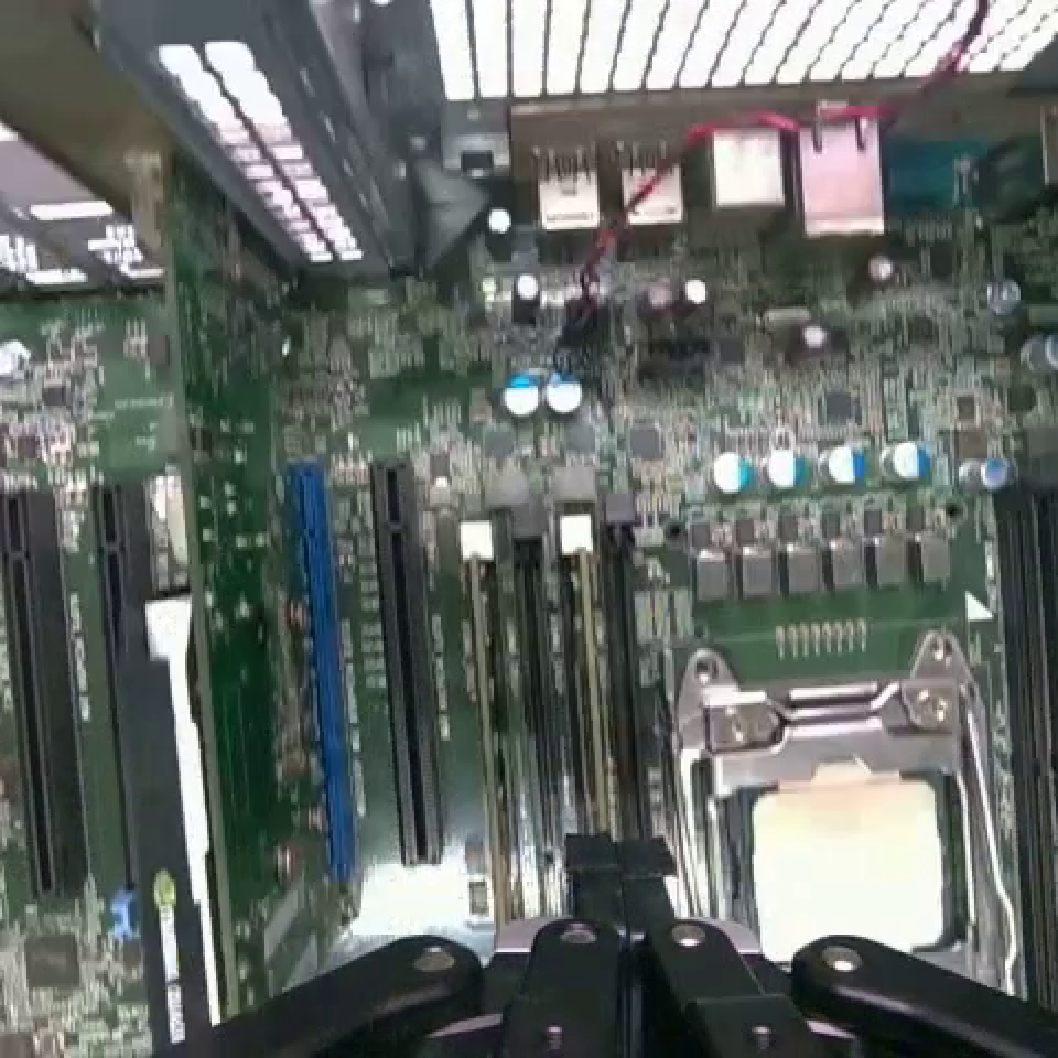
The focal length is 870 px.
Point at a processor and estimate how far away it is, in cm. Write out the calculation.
Position in the image: (845, 849)
Edges: (752, 868), (941, 851)
Apparent size = √((941 - 752)² + (868 - 851)²) = 190 px
Real size ≈ 4.4 cm
Distance = focal length · real size / apparent size = 870 · 4.4 / 190 = 20.1 cm
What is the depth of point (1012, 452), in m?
0.21
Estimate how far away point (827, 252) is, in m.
0.19
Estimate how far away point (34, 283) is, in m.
0.19
